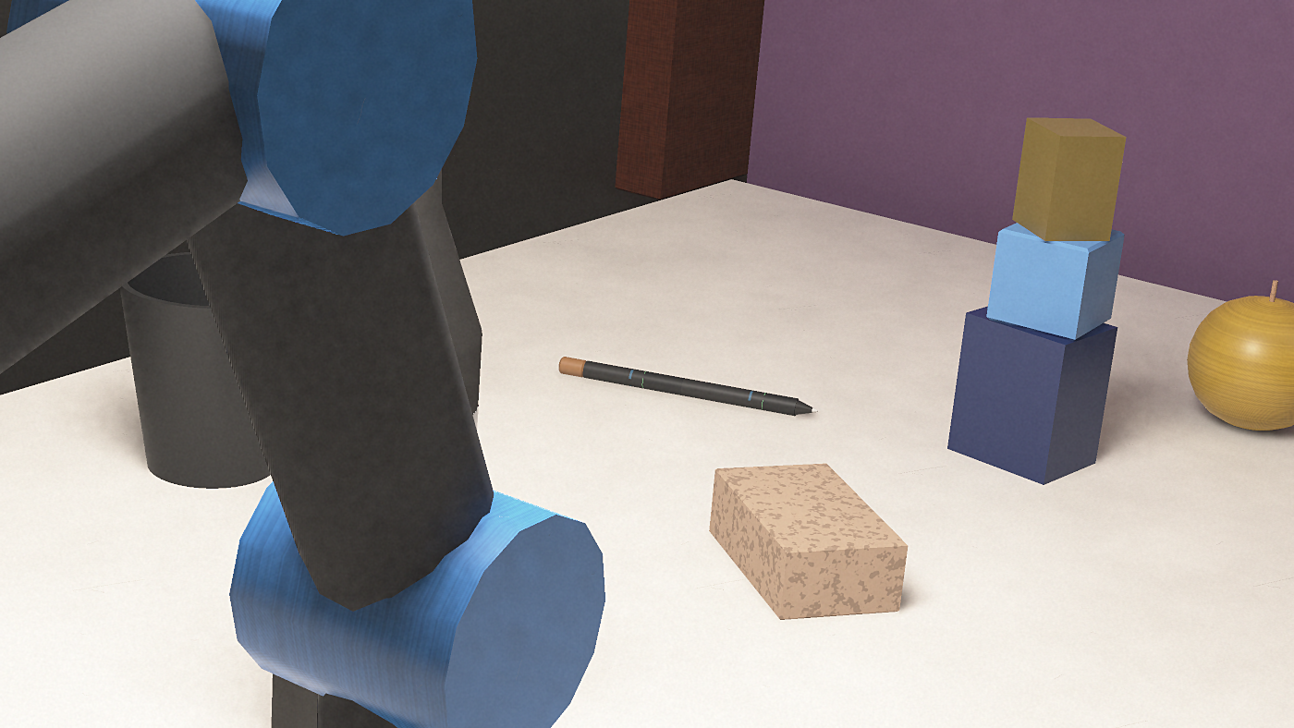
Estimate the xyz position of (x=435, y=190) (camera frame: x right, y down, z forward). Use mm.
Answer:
(-61, -50, 610)

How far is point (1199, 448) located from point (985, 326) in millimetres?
134

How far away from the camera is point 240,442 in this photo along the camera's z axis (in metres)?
0.844

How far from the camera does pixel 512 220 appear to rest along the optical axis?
376.3cm

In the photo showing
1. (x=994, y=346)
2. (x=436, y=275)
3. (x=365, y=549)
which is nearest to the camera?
(x=365, y=549)

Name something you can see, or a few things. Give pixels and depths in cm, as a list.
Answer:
- block [1030, 397]: 92.1 cm

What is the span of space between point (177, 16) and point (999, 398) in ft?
2.031

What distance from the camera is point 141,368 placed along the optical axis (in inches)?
32.88

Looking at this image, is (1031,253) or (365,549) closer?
(365,549)

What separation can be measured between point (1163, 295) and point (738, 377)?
1.064 ft

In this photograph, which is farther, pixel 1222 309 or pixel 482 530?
pixel 1222 309

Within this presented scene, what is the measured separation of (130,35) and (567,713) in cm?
38.6

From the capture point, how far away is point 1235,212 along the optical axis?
1.245m

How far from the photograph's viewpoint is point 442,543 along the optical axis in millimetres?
463

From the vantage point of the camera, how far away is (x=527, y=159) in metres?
4.192

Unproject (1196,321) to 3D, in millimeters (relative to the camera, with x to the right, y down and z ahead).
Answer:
(308, -24, 1176)

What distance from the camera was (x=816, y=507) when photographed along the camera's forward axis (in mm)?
808

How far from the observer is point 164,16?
36.5 cm
